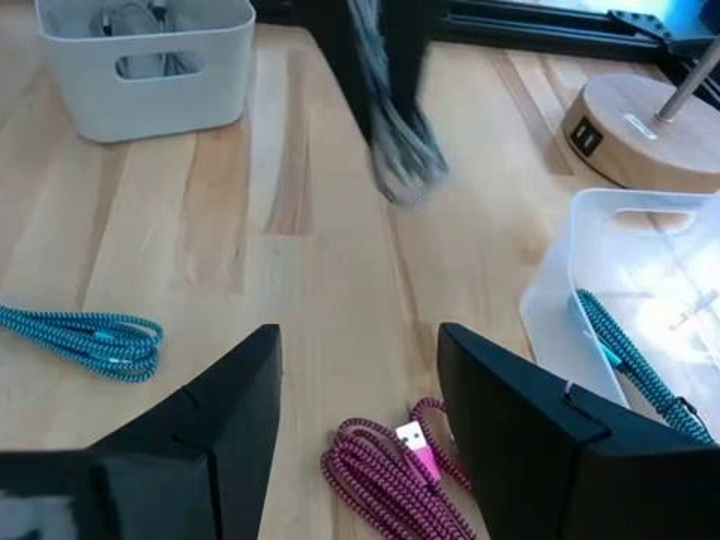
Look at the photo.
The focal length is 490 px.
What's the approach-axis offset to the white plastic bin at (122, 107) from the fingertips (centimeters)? 24.8 cm.
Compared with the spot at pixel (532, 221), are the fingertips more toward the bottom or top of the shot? Bottom.
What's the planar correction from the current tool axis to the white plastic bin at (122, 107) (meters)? Left: 0.147 m, up: 0.043 m.
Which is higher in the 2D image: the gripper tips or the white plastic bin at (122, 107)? The white plastic bin at (122, 107).
